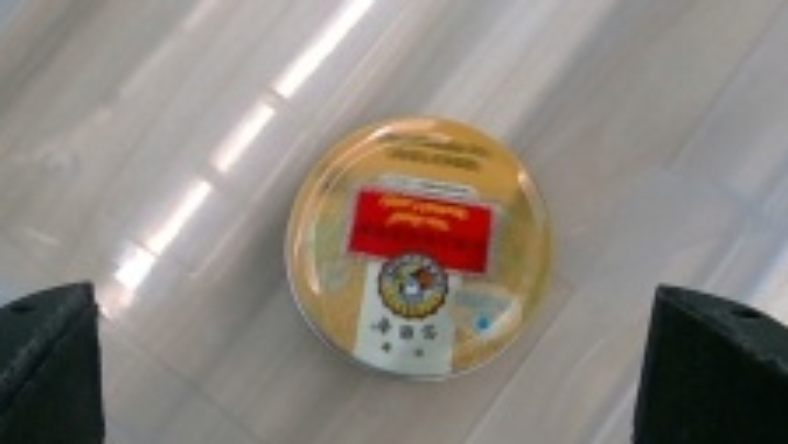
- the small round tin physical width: 7.0 cm
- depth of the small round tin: 20.1 cm
